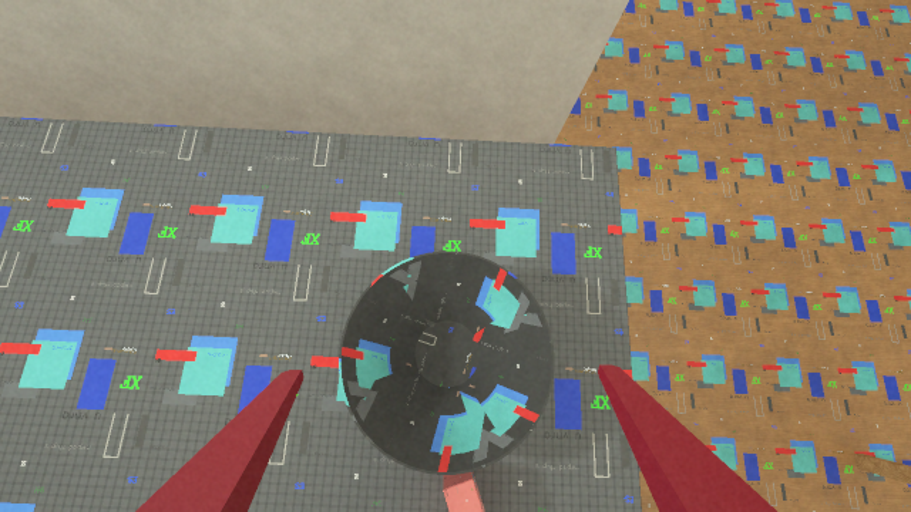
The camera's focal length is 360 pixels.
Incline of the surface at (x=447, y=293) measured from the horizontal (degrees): 52
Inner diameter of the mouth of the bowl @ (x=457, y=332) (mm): 212
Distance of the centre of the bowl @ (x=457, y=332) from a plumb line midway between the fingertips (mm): 2
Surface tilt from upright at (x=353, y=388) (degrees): 35
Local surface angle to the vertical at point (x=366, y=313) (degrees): 36
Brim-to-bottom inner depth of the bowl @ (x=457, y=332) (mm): 87
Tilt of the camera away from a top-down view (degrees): 14
